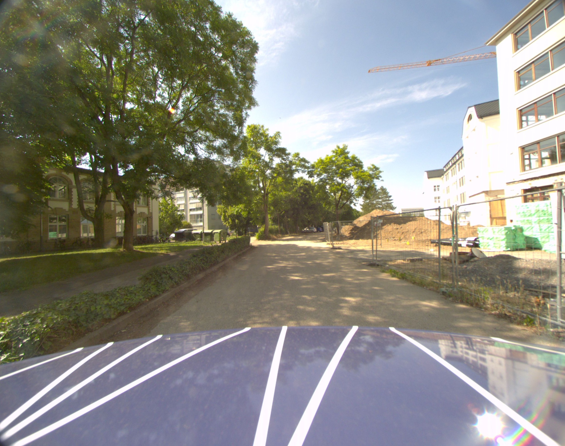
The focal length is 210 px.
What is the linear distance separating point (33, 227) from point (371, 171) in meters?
27.8

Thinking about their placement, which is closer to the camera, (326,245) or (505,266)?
(505,266)

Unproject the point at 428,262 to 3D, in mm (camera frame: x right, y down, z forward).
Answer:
(6653, 1776, 9400)

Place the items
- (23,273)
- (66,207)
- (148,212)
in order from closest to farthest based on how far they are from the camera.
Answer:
1. (23,273)
2. (66,207)
3. (148,212)

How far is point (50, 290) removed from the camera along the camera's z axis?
5825mm

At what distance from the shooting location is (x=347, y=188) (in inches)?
1059

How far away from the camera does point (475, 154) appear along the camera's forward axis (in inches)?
1299

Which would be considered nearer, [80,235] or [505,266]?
[505,266]

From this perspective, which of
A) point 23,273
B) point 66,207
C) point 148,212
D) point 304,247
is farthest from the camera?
point 148,212

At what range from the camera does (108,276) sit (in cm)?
738

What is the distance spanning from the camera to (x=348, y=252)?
14.0 metres

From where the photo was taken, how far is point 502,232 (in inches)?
446

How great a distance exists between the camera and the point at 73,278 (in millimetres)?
7131

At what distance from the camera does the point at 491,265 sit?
6.41 metres

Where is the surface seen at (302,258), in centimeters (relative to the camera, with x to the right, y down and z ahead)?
(115, 198, 1165)

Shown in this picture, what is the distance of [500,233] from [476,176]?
29.9 m

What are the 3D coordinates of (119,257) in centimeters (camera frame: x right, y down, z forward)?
(-880, 184, 1139)

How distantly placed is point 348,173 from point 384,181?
4341 mm

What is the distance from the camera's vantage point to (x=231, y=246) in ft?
38.4

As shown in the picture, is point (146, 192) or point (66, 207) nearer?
point (146, 192)

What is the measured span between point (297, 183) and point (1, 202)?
34063 millimetres

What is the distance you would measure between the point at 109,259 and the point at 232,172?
774 cm

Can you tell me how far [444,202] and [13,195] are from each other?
8855cm
